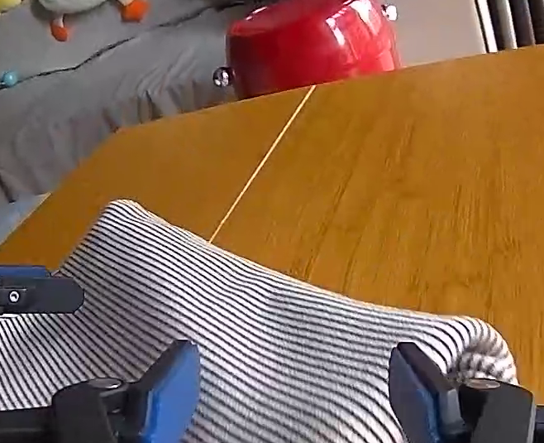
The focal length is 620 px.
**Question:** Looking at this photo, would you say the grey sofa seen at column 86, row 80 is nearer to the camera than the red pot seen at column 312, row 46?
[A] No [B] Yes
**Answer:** [A]

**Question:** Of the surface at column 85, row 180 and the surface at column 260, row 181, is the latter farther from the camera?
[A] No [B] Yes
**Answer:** [A]

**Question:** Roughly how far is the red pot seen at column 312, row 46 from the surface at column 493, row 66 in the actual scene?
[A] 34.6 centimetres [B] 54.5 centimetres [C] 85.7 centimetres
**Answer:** [A]

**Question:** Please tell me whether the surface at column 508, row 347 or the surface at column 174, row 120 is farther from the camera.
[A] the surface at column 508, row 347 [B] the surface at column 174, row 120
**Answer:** [B]

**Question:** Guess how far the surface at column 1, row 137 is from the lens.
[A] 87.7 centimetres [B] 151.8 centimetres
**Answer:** [B]

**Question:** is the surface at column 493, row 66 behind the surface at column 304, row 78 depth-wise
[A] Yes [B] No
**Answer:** [B]

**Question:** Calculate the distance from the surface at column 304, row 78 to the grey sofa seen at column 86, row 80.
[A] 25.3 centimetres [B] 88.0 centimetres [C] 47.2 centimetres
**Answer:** [B]

